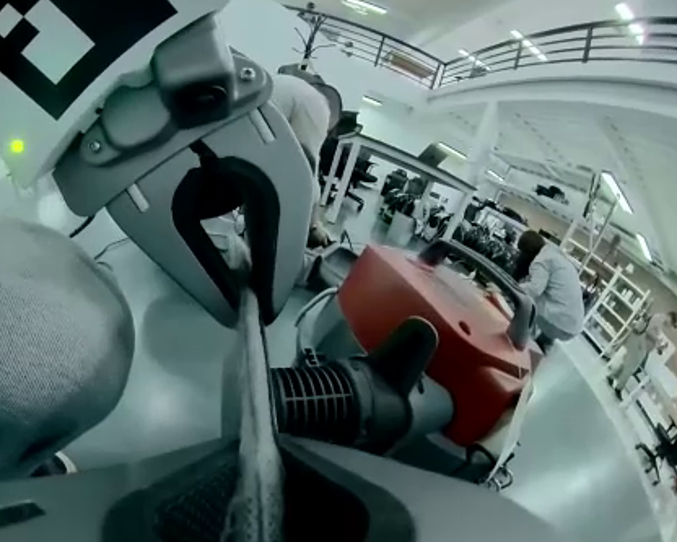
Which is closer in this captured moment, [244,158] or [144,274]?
[244,158]

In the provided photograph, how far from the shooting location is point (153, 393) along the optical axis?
1.254ft

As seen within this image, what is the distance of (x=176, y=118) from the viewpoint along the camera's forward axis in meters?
0.079

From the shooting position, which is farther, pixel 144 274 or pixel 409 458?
pixel 144 274

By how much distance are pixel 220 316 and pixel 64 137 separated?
0.116 metres

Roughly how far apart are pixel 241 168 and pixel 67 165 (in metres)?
0.080

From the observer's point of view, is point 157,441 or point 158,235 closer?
point 158,235

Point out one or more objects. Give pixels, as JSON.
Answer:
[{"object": "dust bag", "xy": [248, 450]}]

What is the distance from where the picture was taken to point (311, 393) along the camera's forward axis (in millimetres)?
126

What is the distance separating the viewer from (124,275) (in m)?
0.641

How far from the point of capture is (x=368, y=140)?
201.8cm

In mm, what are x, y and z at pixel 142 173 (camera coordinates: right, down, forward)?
(-80, -47, 83)

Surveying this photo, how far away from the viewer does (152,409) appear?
13.84 inches

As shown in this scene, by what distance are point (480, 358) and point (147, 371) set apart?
2.003 feet

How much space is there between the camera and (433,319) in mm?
170

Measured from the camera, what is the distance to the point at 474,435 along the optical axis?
0.559 feet

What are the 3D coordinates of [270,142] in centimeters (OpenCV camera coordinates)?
(-2.8, -6.0, 10.7)

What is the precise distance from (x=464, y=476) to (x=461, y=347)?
0.121 metres
